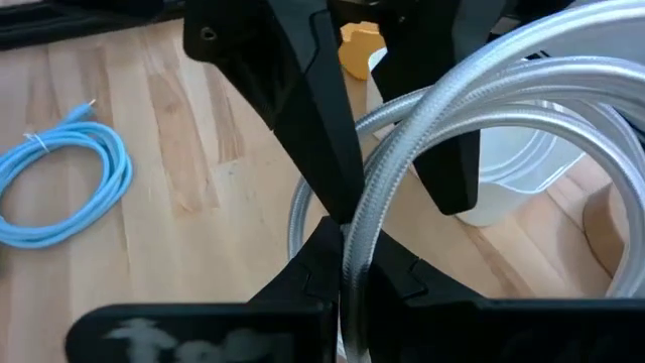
Query: In this photo, does point (276,179) lie less than 6 in from the point the shot was taken from?
Result: No.
Query: Which is closer: point (161,55), point (410,58)? Answer in a sentence.
Result: Point (410,58) is the nearer one.
Query: For this image, is the camera closer to point (306,17) or not, when compared with point (586,74)?
Result: Yes.
